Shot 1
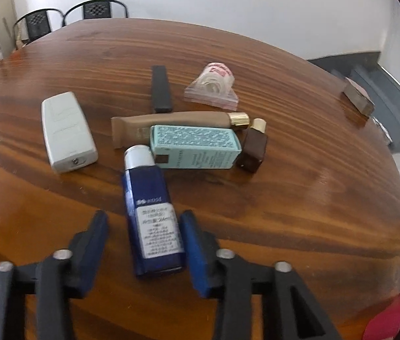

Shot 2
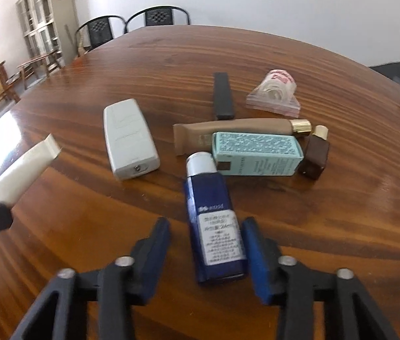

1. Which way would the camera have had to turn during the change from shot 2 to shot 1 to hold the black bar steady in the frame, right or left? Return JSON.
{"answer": "left"}
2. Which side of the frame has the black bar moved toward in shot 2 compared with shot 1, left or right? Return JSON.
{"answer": "right"}
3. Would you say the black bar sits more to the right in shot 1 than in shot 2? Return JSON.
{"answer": "no"}
